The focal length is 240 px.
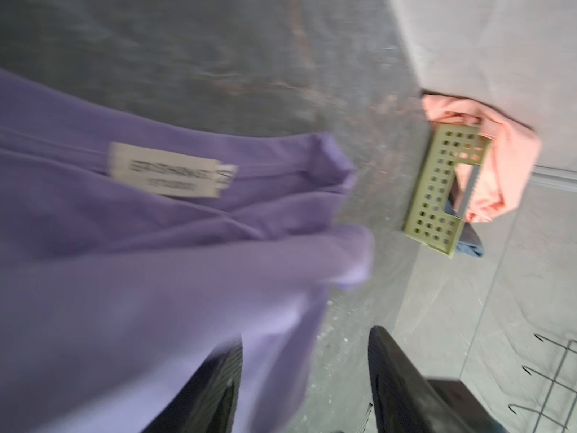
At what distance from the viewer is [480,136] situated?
1.111ft

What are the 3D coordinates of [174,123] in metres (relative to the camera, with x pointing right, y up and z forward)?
(-0.045, 0.035, 0.099)

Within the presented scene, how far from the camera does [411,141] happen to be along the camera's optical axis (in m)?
0.324

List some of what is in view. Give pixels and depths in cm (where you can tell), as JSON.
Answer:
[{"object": "shirt", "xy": [129, 262]}, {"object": "green perforated basket", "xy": [437, 188], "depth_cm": 37.9}]

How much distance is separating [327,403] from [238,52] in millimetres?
434

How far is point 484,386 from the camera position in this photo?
58.7 centimetres

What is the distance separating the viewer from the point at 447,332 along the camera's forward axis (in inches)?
25.23

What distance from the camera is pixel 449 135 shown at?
36.6 centimetres

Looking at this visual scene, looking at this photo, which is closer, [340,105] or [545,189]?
[340,105]

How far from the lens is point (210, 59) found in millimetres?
101

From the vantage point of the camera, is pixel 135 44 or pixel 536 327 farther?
pixel 536 327

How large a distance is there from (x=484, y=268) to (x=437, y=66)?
20.99 inches

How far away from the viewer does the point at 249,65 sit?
0.114 metres

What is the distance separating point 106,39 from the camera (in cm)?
7.7

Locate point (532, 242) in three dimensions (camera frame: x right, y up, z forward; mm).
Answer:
(585, -59, 536)

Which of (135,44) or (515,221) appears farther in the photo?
(515,221)

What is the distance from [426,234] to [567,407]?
1.704ft

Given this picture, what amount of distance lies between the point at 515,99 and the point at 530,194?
37.5 centimetres
